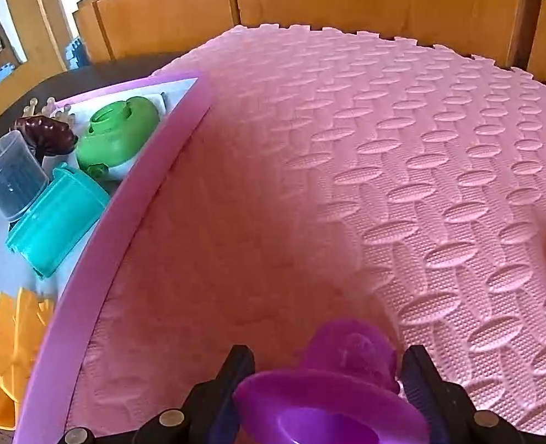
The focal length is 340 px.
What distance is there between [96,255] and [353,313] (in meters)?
0.118

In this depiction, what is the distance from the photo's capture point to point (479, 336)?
0.113m

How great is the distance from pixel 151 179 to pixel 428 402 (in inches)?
6.92

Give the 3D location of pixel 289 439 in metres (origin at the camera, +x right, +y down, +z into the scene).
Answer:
(0.003, 0.064, 0.085)

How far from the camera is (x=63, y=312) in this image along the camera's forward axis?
0.389ft

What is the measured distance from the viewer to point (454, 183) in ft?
0.560

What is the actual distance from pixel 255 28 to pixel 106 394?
442 millimetres

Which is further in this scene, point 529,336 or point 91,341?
point 91,341

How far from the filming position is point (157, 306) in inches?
5.82

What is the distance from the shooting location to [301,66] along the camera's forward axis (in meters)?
0.294

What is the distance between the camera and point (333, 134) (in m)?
0.214

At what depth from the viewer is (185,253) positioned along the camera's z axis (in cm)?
16.7

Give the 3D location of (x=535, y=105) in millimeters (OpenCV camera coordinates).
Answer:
(226, -114, 223)

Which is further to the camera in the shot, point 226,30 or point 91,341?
point 226,30

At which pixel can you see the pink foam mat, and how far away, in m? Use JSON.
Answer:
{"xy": [445, 180], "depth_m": 0.173}

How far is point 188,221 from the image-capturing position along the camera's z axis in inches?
7.11

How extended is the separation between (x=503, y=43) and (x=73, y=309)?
43.0 centimetres
